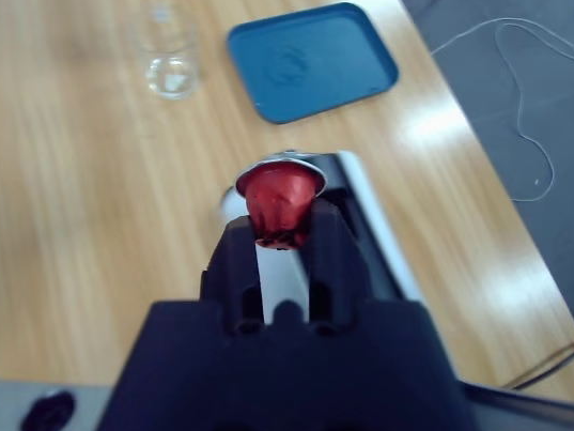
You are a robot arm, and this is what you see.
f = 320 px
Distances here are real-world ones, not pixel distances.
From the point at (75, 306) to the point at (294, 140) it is 33.0 centimeters.
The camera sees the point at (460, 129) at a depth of 50.0 centimeters.
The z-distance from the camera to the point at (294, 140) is 44.4 centimeters.
